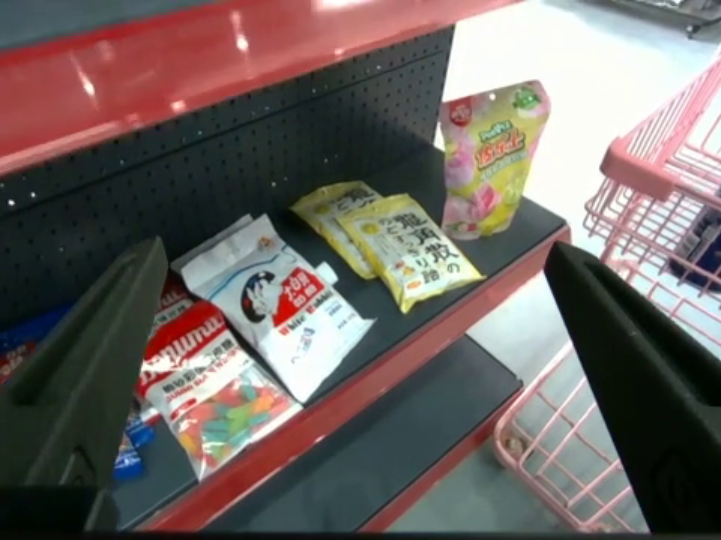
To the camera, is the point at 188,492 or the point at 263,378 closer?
the point at 188,492

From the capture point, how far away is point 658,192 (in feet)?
1.686

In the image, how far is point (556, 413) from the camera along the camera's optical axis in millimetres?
1028

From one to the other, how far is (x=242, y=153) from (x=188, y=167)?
77mm

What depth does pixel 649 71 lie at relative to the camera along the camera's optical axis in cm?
257.0

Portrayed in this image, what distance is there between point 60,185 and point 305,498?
622 mm

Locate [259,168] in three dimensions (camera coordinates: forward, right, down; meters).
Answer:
(0.677, -0.141, -0.140)

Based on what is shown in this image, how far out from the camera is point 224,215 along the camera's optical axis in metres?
0.677

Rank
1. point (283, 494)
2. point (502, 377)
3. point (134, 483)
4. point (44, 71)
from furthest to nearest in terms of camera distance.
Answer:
1. point (502, 377)
2. point (283, 494)
3. point (134, 483)
4. point (44, 71)

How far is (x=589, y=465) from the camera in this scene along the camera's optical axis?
991mm

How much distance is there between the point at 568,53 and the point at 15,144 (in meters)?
2.972

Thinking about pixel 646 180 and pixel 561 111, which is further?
pixel 561 111

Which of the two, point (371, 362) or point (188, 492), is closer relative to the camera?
point (188, 492)

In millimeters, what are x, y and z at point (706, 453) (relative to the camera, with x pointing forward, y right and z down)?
(75, 50, 27)

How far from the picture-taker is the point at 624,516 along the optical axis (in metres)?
0.902

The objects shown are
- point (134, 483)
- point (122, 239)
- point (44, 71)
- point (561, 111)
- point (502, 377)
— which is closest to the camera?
point (44, 71)

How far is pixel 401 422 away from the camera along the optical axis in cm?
92.4

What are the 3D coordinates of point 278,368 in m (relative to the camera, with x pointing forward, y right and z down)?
(0.537, -0.091, 0.109)

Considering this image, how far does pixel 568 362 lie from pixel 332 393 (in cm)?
76.5

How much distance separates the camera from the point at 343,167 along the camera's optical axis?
787 millimetres

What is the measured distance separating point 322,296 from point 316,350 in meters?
0.070

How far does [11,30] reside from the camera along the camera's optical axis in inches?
7.22

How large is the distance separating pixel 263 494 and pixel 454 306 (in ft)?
1.549
